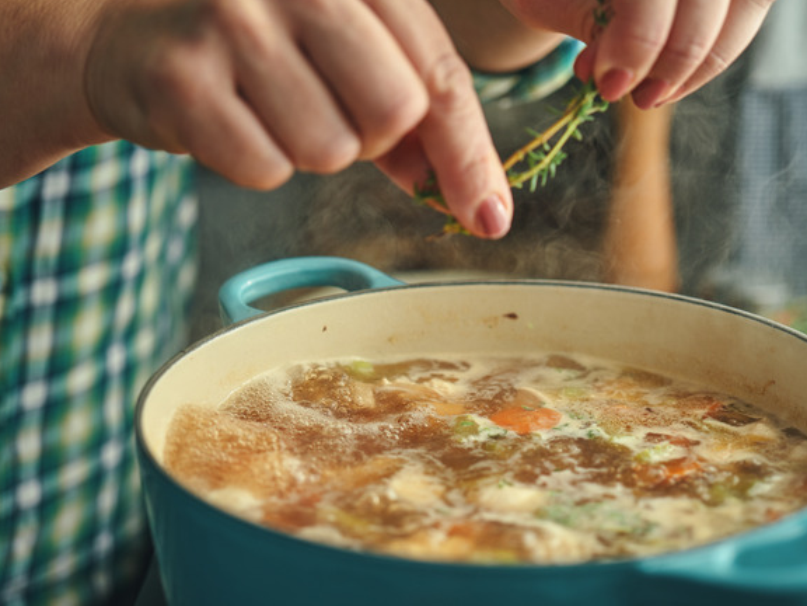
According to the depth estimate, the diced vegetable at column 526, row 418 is 500mm from the camera.
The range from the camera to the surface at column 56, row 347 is 690mm.
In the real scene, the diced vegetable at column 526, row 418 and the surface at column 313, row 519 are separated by 101mm, point to point.
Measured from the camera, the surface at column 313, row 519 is 431mm away.
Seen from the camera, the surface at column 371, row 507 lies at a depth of 439mm.
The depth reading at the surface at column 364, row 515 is 435mm.
